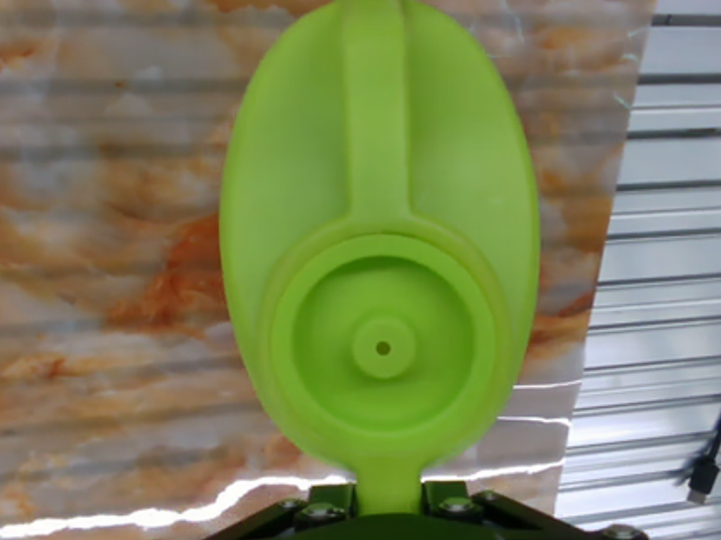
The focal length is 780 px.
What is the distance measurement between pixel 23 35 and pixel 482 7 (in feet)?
0.912

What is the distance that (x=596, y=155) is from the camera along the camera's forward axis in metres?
0.570

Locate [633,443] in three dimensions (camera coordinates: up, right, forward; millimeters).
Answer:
(-156, 245, 694)

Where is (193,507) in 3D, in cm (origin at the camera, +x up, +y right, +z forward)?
(-19.0, -13.3, 62.8)

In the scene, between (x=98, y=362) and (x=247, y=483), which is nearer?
(x=98, y=362)

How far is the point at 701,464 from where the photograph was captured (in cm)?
71.3

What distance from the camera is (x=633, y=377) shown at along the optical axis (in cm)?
66.2

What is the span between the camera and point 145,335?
0.560 metres

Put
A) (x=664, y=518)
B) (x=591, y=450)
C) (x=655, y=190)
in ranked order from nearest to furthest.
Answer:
(x=655, y=190) → (x=591, y=450) → (x=664, y=518)

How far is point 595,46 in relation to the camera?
535mm

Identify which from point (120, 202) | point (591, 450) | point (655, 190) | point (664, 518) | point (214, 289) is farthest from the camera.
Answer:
point (664, 518)

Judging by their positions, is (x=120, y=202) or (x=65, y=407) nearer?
(x=120, y=202)

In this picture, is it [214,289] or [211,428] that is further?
[211,428]

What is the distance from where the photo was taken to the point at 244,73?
0.500 meters

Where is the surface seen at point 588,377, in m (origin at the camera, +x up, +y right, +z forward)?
(-0.091, 0.192, 0.653)

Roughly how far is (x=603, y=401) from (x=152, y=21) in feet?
1.520

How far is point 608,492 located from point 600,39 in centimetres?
41.0

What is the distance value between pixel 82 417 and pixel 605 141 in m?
0.428

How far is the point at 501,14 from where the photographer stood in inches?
20.26

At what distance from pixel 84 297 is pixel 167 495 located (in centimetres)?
18.0

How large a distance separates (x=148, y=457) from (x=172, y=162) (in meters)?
0.232

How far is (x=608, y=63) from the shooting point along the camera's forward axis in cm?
54.2

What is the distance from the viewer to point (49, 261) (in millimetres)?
525
